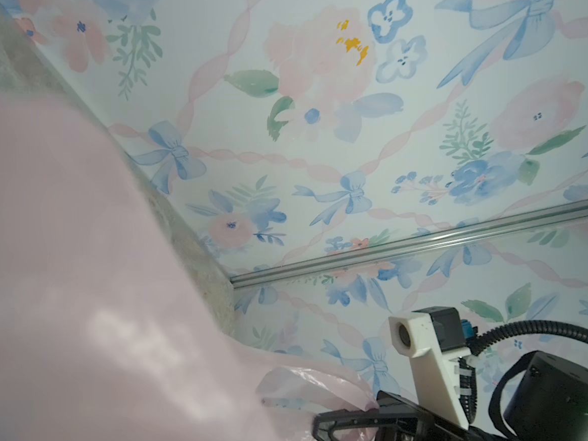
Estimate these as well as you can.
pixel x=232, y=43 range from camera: 512mm.
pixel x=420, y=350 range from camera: 282mm.
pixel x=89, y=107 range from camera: 526mm.
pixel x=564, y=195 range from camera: 943mm.
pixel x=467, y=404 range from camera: 296mm.
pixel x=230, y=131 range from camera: 628mm.
